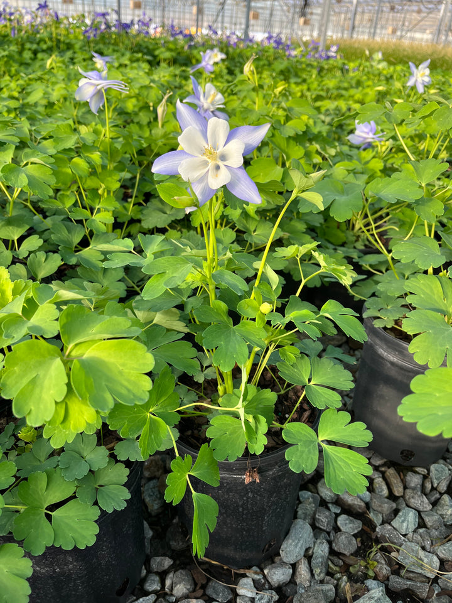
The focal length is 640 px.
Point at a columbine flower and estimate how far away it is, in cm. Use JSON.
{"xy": [212, 156], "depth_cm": 52.1}
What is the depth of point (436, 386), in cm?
45.7
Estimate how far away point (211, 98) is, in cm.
80.3
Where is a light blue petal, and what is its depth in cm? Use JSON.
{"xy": [248, 136], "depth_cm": 53.9}
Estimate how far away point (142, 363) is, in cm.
44.4
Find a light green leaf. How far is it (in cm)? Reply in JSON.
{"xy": [111, 372], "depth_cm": 44.2}
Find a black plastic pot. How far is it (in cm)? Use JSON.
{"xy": [247, 507], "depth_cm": 63.3}
